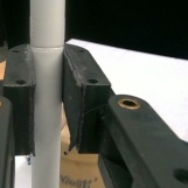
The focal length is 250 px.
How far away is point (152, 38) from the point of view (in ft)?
3.438

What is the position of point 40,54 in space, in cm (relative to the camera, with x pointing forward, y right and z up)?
(9.5, -2.1, 1.5)

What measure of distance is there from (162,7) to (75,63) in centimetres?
97.3

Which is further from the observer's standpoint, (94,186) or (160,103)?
(160,103)

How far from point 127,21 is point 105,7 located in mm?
115

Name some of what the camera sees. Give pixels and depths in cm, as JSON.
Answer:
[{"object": "marker", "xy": [47, 77], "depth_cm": 9.9}, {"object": "cup", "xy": [83, 175], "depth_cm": 23.5}]

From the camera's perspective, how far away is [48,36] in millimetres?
94

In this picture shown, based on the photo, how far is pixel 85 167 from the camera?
230 millimetres

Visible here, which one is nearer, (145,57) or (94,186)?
(94,186)

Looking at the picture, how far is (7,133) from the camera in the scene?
2.39 inches

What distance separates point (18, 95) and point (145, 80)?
427 mm

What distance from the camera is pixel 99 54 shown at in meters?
0.586

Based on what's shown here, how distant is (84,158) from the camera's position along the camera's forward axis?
22.4 cm

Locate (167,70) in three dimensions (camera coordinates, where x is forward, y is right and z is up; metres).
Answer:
(0.526, 0.135, 0.045)

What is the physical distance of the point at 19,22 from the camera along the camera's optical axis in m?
1.299

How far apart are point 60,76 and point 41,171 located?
4.3 centimetres

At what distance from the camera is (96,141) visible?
0.089 metres

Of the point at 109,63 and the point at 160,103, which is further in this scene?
the point at 109,63
